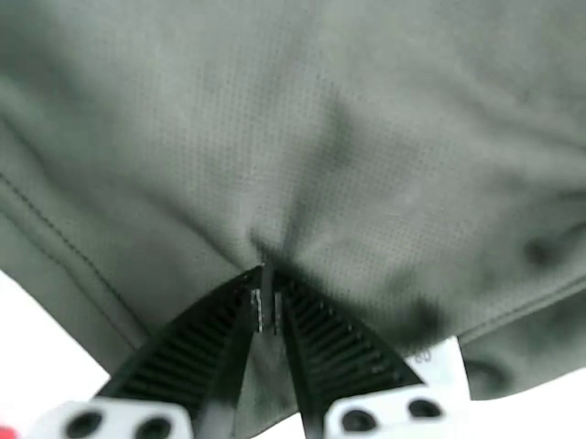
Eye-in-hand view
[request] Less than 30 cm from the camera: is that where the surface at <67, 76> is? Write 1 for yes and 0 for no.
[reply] 1
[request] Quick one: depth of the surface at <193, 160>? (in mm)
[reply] About 130 mm
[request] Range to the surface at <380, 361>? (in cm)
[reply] About 10.7 cm
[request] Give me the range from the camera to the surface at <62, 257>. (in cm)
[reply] About 14.4 cm
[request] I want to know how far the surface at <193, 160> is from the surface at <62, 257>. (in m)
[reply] About 0.059 m
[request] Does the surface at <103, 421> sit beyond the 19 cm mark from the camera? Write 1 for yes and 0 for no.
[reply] 0
